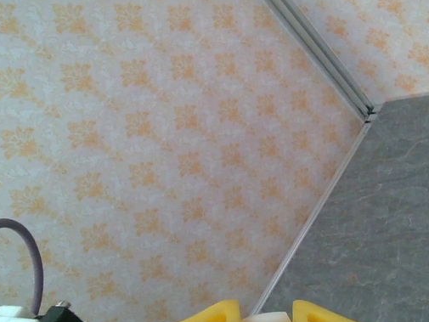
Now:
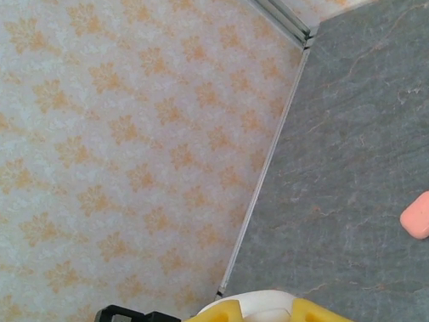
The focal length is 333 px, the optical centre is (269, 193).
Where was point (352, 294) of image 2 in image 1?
out of view
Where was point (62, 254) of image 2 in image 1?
[107, 265]
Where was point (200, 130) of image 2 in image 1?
[255, 177]
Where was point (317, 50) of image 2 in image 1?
[378, 126]
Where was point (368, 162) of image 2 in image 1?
[413, 243]
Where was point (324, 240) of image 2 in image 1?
[356, 309]
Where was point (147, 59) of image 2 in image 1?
[224, 108]
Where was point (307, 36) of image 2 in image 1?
[369, 111]
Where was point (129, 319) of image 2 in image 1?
moved
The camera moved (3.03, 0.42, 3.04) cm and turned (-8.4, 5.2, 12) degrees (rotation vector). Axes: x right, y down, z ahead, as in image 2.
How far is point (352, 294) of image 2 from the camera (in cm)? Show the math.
Same point in image 1: out of view, so can't triangulate
Estimated depth ≈ 47.1 cm
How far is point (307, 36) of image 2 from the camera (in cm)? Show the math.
Same point in image 1: (369, 111)
Lens distortion: small
With the camera's turn undone = (369, 111) rotated by (8.4, -5.2, -12) degrees = (316, 43)
Disparity in x = 316 - 307 = 9 px, too small to triangulate
Estimated depth ≈ 82.7 cm
